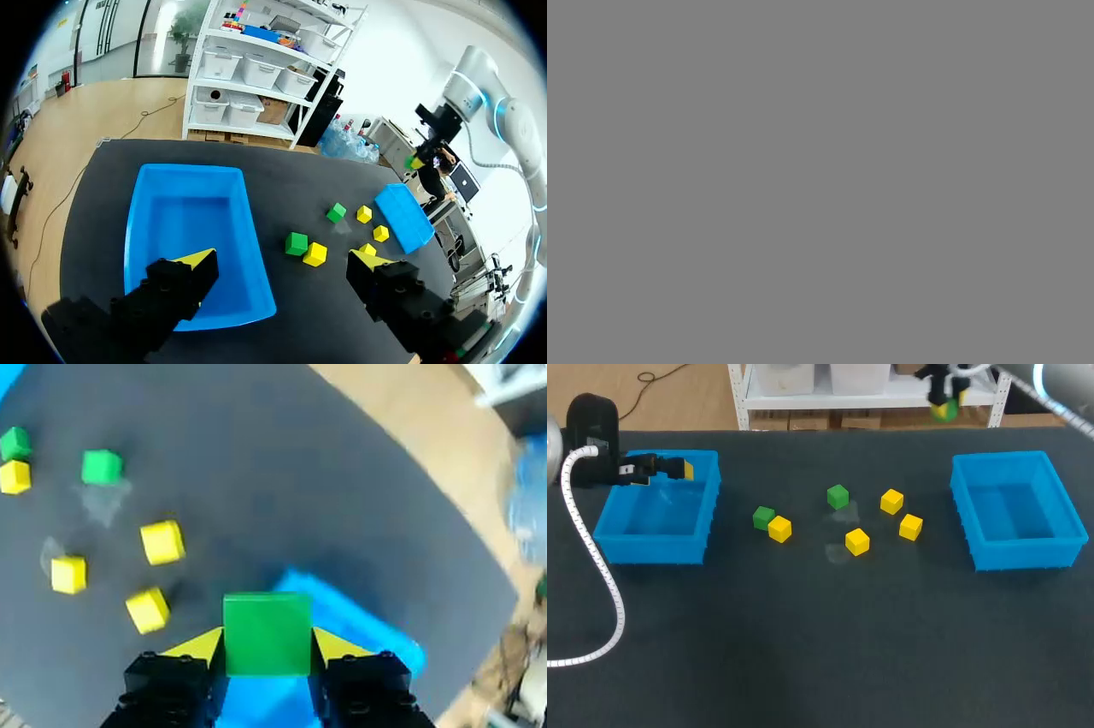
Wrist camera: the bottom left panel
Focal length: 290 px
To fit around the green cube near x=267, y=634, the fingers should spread 0.033 m.
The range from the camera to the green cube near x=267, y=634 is 0.103 m.
